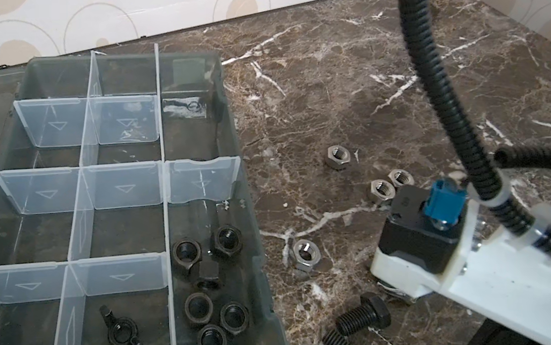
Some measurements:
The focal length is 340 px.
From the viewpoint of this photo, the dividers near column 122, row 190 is 26 cm away.
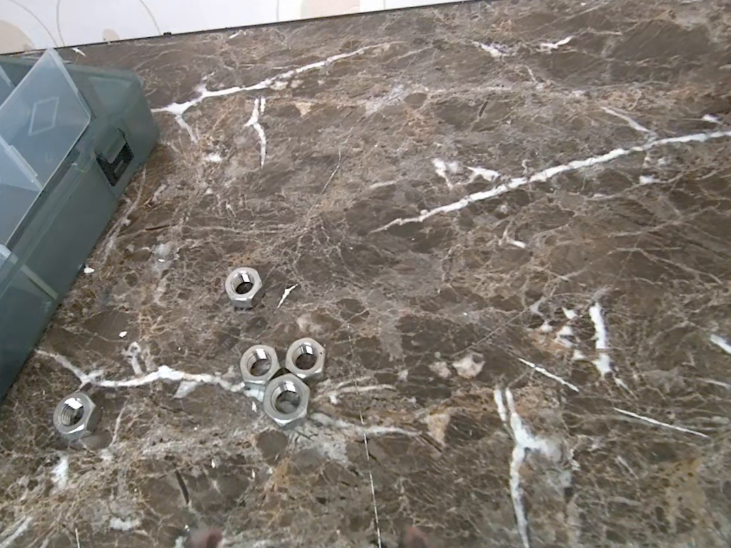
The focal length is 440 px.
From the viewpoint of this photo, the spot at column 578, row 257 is 28 cm away.
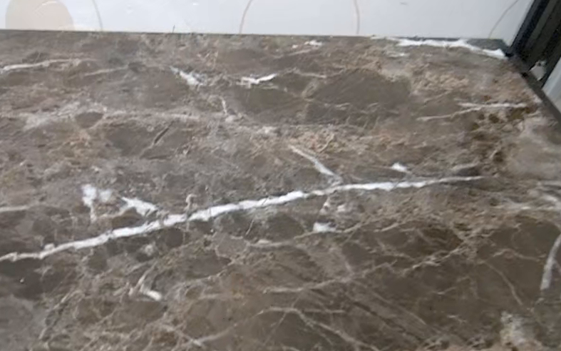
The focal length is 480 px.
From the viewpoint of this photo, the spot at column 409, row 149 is 32 cm away.
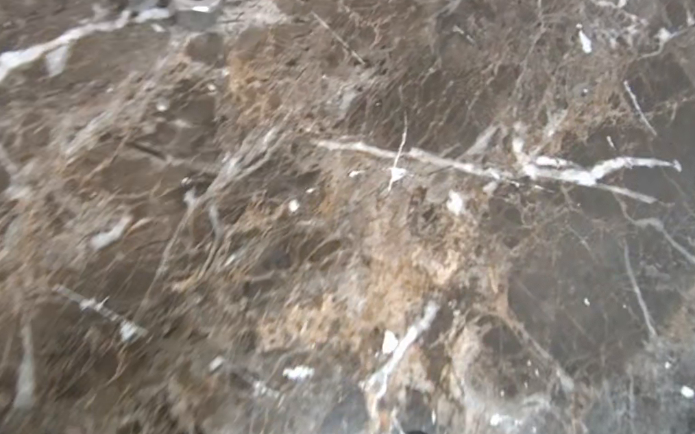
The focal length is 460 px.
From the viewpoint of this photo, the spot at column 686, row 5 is 29 cm away.
